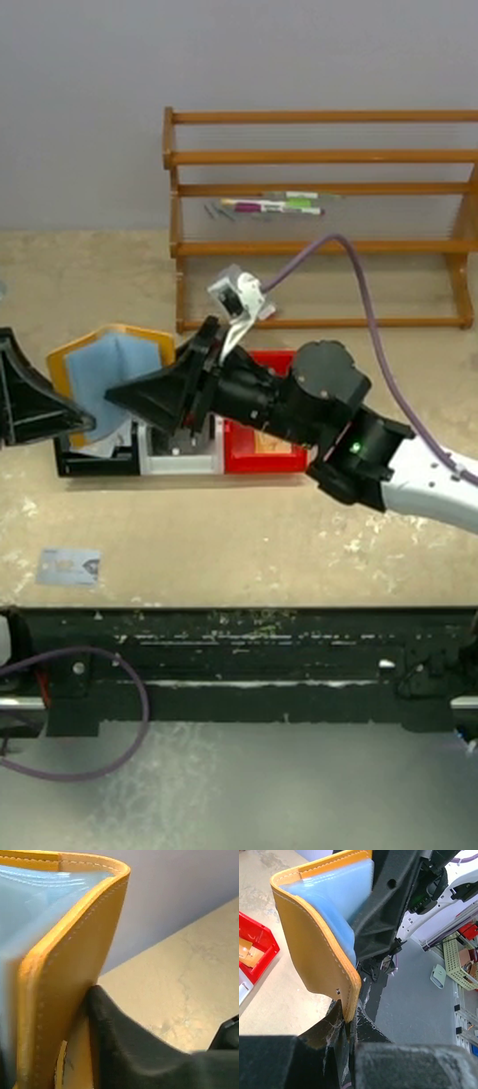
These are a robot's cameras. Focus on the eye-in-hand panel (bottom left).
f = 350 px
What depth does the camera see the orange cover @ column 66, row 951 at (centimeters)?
9.2
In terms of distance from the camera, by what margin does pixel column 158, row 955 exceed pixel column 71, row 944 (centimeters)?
57.9
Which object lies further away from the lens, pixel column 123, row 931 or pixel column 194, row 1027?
pixel column 123, row 931
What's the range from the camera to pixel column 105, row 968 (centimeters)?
72.8
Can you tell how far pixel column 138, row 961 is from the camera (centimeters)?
68.7
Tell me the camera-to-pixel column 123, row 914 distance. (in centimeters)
68.1
